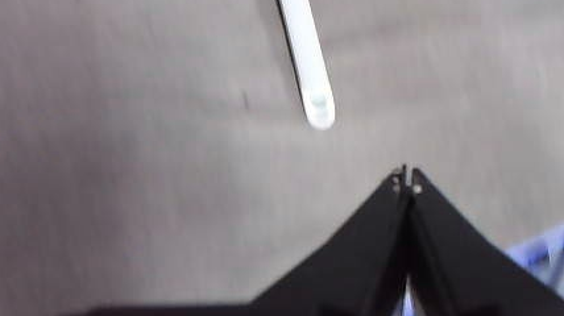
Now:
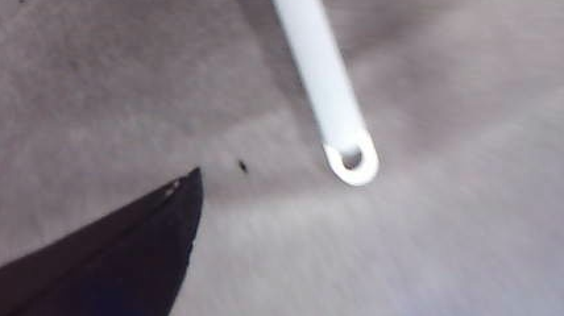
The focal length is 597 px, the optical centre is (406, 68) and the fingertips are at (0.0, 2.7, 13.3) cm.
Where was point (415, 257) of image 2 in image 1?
[354, 177]
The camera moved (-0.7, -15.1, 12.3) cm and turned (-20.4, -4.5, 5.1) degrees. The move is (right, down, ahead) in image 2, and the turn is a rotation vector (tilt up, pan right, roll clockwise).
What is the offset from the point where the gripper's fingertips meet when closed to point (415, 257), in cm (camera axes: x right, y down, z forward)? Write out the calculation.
Match in image 1: (354, 177)
Lens distortion: small
Without the rotation = (354, 177) rotated by (20.4, 4.5, -5.1) degrees = (402, -36)
Disparity in y = -36 - 257 = -293 px
Pixels from centre = -36 - 68 = -104 px
Depth = (focal length × move down - pixels from centre × move ahead) / disparity = (597 × (-15.1) - (-104) × 12.3) / (-293) = (-9014.7 - (-1279.2)) / (-293) = -7735.5 / (-293) = 26.4 cm
Right of the camera = (x - centre x) × depth / focal length = (415 - 406) × 26.4 / 597 = 0.4 cm
Down from the camera = (y - centre y) × depth / focal length = (257 - 68) × 26.4 / 597 = 8.4 cm
From the fingertips = (right, down, depth) - fingertips = (0.4, 8.4, 26.4) - (0.0, 2.7, 13.3) = (0.4, 5.7, 13.1) cm
Between the fingers? no
